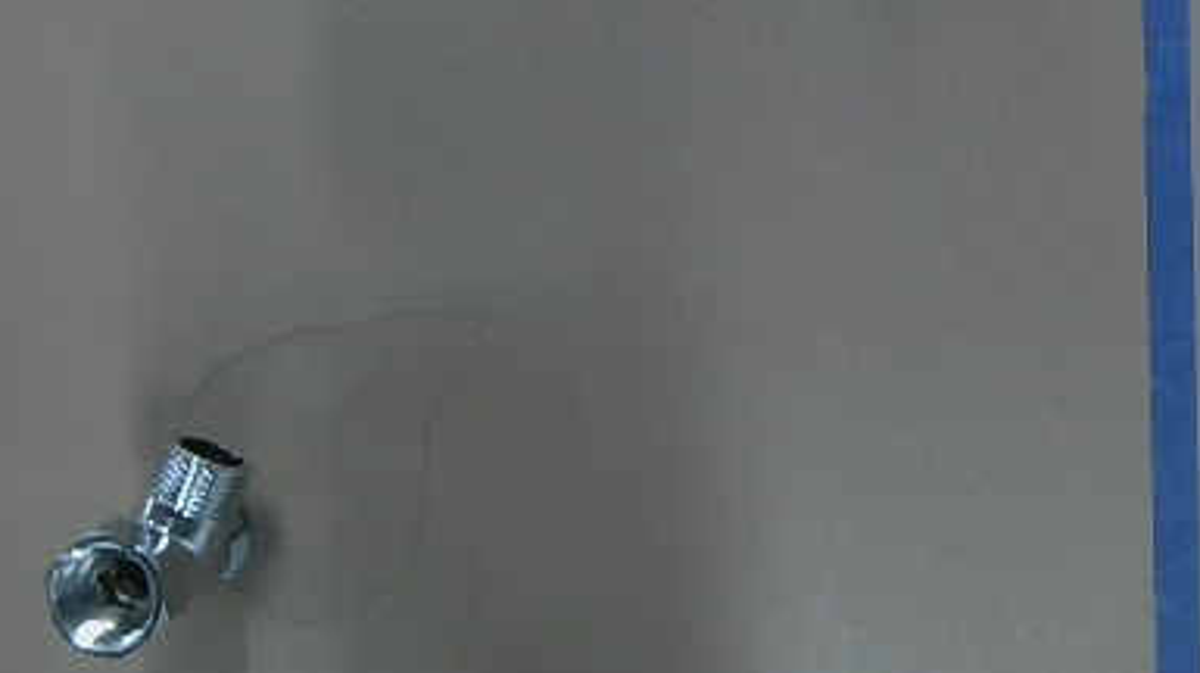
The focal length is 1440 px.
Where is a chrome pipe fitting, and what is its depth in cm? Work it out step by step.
Location: (116, 587)
Edge pixels: (69, 643), (246, 471)
Size in pixels = sqrt((246 - 69)^2 + (643 - 471)^2) = 247 px
Real size ≈ 4.9 cm
Distance from the camera = focal length * real size / size in pixels = 1440 * 4.9 / 247 = 28.6 cm
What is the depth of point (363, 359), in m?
0.342
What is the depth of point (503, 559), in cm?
33.9
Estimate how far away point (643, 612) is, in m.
0.336
